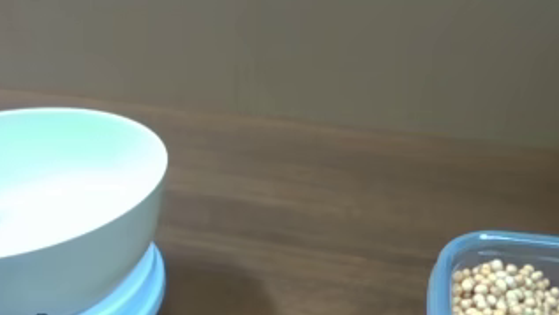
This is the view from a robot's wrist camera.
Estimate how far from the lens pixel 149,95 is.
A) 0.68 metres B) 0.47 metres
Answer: A
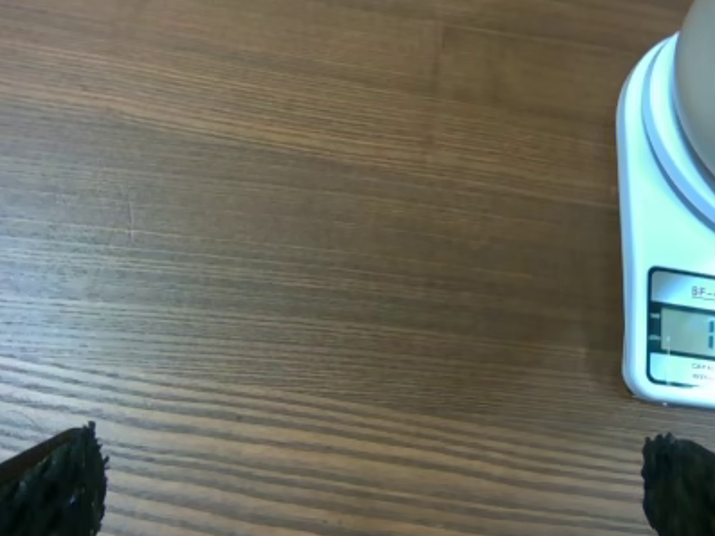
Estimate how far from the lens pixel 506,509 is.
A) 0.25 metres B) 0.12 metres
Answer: A
